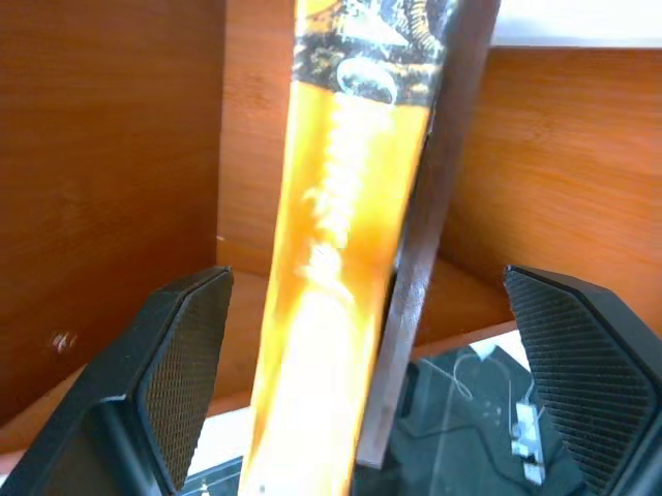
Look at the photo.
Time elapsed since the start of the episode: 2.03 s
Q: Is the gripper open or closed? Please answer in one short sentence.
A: The gripper is open.
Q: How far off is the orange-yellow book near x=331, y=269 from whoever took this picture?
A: 0.082 m.
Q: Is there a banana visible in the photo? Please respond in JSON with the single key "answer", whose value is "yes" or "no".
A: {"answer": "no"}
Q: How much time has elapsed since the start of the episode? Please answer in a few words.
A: 2.03 seconds
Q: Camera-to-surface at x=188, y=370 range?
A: 0.078 m.
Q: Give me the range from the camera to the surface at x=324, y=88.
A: 0.075 m.
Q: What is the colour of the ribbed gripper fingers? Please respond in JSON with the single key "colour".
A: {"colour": "black"}
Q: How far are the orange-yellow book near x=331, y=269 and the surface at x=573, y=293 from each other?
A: 0.047 m.
